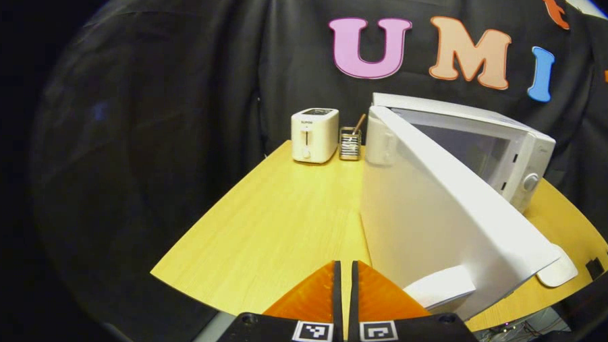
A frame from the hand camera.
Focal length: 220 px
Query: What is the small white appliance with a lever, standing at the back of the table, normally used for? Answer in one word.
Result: Toasting
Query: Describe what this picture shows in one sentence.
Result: A gripper with orange fingers points at a wooden table holding a white toaster, a small striped container and a large white appliance, with colourful letters on a black curtain behind.
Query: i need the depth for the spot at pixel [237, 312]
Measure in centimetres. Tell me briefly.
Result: 22.4 centimetres.
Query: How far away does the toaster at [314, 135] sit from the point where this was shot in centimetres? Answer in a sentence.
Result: The depth is 62.1 centimetres.
